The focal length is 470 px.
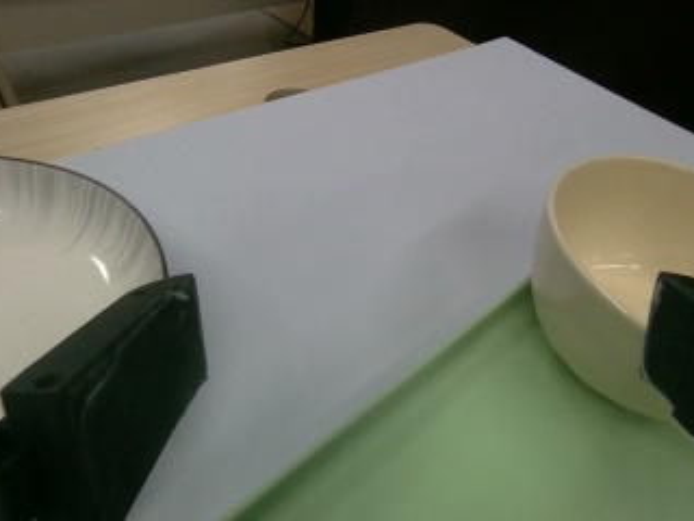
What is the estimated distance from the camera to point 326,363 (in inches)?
7.66

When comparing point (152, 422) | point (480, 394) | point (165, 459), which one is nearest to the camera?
point (152, 422)

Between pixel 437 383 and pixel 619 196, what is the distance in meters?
0.126

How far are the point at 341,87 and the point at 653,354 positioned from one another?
31.0 centimetres

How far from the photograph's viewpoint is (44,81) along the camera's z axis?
1.368 metres

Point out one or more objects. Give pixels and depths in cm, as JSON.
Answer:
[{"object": "bowl", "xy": [632, 270], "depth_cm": 22.8}]

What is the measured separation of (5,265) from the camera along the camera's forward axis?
0.660ft

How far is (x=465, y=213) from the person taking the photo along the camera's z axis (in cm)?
26.9

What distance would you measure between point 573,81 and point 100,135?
385mm

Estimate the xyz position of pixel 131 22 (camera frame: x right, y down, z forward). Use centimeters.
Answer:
(-56.7, -62.7, 127.2)

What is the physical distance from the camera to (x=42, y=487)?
0.192 feet

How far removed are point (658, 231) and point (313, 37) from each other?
4.034 ft

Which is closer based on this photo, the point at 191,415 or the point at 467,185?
the point at 191,415

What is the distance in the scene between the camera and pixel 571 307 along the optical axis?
162 mm

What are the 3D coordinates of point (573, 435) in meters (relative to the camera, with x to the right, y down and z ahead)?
(0.089, 0.069, 0.180)

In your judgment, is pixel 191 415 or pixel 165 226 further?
pixel 165 226

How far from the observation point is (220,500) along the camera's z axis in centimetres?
15.7

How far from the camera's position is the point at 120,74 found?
1.460 metres
